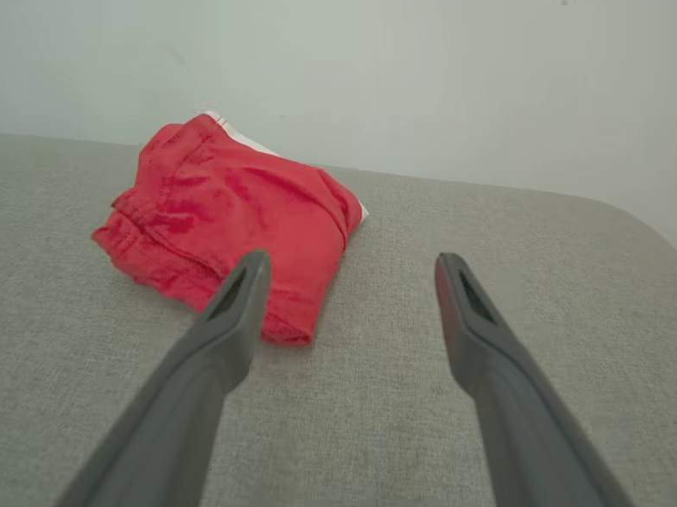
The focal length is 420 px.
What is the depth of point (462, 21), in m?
0.573
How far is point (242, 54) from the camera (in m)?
0.610
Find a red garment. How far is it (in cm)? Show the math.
Location: (223, 201)
Edges: (135, 181), (333, 276)
Span in pixels = sqrt((333 - 135)**2 + (276 - 181)**2) = 220 px
True span ~ 13.1 cm
Depth = focal length * true span / span in pixels = 420 * 13.1 / 220 = 25.0 cm
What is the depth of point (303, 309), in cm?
21.6
